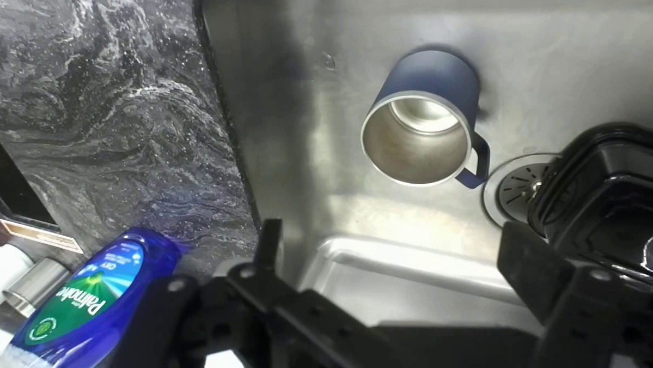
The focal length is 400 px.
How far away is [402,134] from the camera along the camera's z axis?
41.3 centimetres

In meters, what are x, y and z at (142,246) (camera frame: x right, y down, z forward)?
(-0.205, 0.069, 0.443)

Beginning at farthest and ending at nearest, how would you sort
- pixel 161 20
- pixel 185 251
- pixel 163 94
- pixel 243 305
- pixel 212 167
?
pixel 185 251, pixel 212 167, pixel 163 94, pixel 161 20, pixel 243 305

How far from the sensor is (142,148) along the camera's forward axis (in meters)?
0.38

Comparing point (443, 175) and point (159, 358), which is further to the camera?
point (443, 175)

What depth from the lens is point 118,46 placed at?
0.31 meters

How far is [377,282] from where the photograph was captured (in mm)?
547

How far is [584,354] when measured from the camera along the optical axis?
0.08 m

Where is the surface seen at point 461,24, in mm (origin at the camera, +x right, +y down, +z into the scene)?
(119, -140, 356)

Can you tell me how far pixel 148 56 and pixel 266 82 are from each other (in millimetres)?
123

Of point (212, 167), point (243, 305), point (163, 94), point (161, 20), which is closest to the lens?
point (243, 305)

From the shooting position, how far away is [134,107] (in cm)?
34.9

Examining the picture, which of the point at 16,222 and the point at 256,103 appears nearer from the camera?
the point at 256,103

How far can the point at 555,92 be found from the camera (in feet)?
1.18

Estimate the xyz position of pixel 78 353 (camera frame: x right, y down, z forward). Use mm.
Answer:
(-231, 158, 369)

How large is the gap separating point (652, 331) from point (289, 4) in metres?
0.38

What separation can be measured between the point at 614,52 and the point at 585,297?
0.31m

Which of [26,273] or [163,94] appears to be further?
[26,273]

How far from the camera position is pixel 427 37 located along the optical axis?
0.37 m

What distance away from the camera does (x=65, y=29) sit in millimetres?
321

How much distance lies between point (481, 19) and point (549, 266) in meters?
0.28

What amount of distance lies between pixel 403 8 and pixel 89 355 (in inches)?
17.21

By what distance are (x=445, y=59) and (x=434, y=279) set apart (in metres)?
0.30
